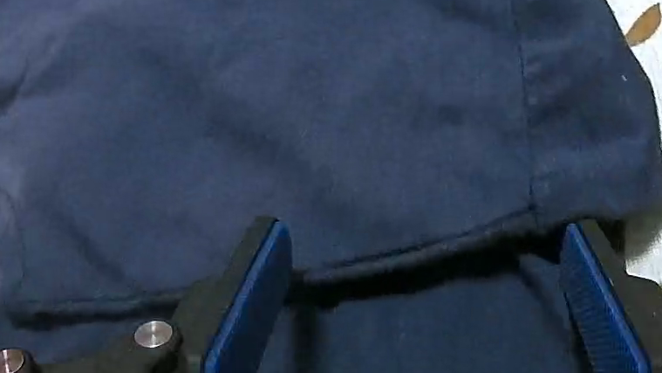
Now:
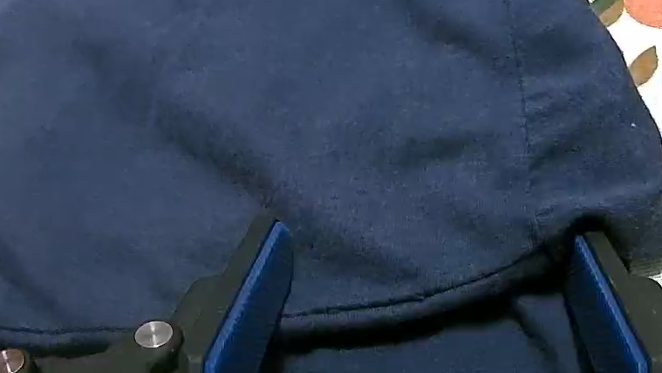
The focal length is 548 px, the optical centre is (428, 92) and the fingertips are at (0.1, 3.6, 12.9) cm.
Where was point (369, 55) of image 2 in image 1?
[385, 33]
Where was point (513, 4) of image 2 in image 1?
out of view
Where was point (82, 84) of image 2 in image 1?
[143, 84]
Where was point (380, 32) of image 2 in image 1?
[395, 12]
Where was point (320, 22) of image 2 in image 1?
[343, 8]
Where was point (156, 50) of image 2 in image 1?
[205, 48]
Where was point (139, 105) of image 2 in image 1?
[191, 97]
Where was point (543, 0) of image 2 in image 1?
out of view
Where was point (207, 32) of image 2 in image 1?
[247, 28]
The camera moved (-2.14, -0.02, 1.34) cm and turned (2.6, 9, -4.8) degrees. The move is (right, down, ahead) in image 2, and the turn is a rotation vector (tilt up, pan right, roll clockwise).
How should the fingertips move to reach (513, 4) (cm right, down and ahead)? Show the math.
Match in image 1: out of view, so can't triangulate
Depth ~ 13.6 cm
Right of the camera = (x - centre x) * depth / focal length = (513 - 428) * 13.6 / 548 = 2.1 cm
Down from the camera = (y - centre y) * depth / focal length = (4 - 92) * 13.6 / 548 = -2.2 cm
From the fingertips = (right, down, depth) - fingertips = (2.1, -2.2, 13.6) - (0.1, 3.6, 12.9) = (2.0, -5.8, 0.7) cm
Would closing now pinch that exact spot? no
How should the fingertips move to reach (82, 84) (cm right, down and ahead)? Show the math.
Match in image 1: (143, 84)
Lens distortion: too large to triangulate
Depth ~ 14.0 cm
Right of the camera ~ -10.4 cm
Down from the camera ~ -0.3 cm
From the fingertips = (right, down, depth) - fingertips = (-10.4, -0.3, 14.0) - (0.1, 3.6, 12.9) = (-10.5, -3.9, 1.1) cm
Would closing now pinch that exact spot? no
